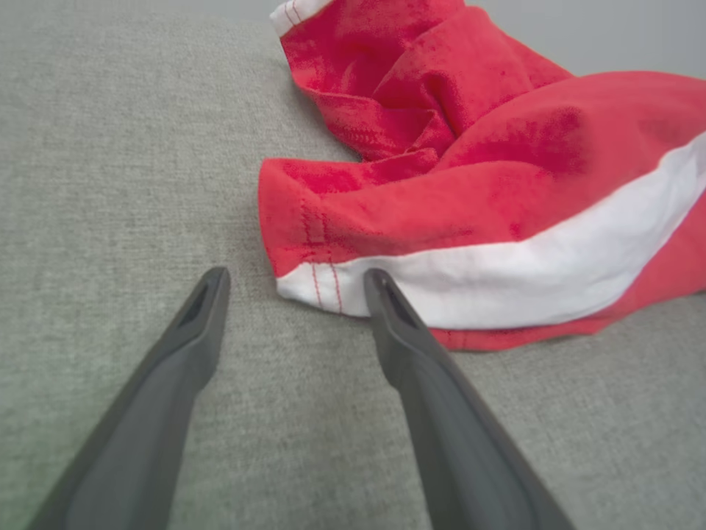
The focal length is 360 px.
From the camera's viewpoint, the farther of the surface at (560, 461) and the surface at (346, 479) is the surface at (560, 461).
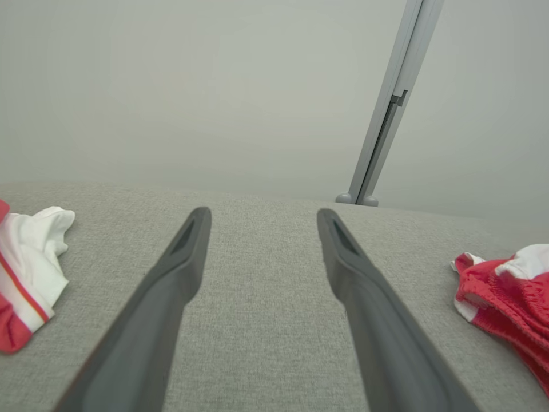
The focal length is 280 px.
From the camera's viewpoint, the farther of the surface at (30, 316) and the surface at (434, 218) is the surface at (434, 218).
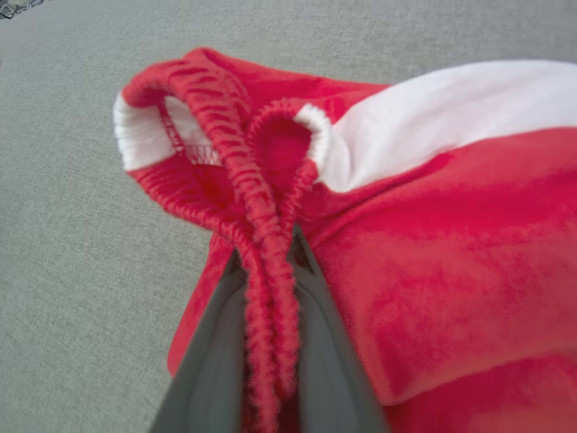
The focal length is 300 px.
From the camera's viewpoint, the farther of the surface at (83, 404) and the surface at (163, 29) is the surface at (163, 29).
